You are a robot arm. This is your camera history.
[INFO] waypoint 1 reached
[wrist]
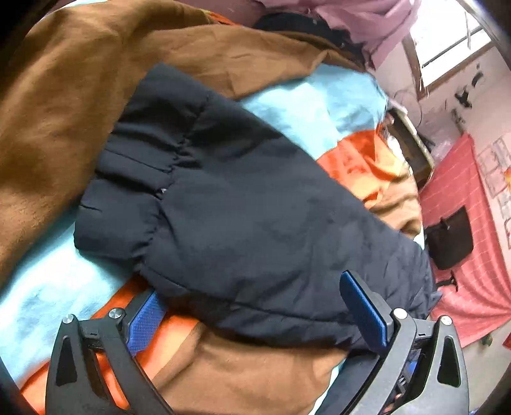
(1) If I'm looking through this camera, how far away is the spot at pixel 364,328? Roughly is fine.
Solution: 74 mm
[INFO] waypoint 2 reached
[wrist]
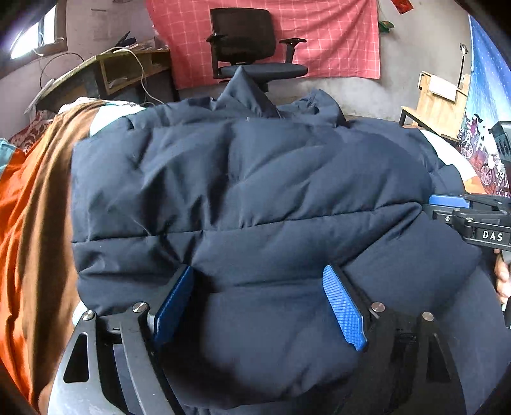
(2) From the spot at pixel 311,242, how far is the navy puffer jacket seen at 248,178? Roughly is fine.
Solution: 51 mm
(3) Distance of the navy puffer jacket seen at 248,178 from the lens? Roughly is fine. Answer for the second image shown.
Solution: 114 mm
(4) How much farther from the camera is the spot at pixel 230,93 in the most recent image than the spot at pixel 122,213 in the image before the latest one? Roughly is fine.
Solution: 143 mm
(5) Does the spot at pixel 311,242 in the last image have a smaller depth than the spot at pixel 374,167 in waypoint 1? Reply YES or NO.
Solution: YES
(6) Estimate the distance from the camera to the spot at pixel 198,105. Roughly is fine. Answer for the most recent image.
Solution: 192 mm
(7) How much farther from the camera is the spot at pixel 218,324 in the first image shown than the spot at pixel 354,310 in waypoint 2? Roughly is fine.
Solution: 32 mm
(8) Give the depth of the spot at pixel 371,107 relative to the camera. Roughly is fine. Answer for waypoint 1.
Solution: 333 mm
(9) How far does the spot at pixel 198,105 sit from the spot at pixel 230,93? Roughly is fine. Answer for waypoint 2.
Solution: 58 mm
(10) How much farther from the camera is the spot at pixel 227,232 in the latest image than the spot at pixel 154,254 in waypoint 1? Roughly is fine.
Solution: 22 mm
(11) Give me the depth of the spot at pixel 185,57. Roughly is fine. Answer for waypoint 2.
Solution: 1023 mm
